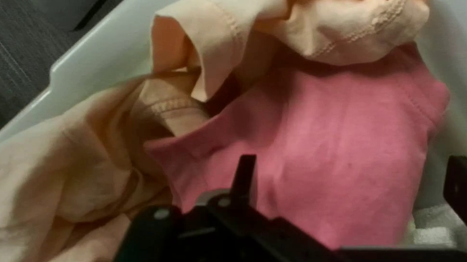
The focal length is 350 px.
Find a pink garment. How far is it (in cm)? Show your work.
Position in the image: (334, 123)
Edges: (165, 173), (428, 140)
Size in pixels = sqrt((428 - 165)^2 + (173 - 140)^2) = 265 px
Physical size ≈ 13.4 cm
Distance from the camera = focal length * physical size / size in pixels = 350 * 13.4 / 265 = 17.7 cm
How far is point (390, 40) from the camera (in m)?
0.147
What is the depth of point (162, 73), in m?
0.171
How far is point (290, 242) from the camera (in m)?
0.089
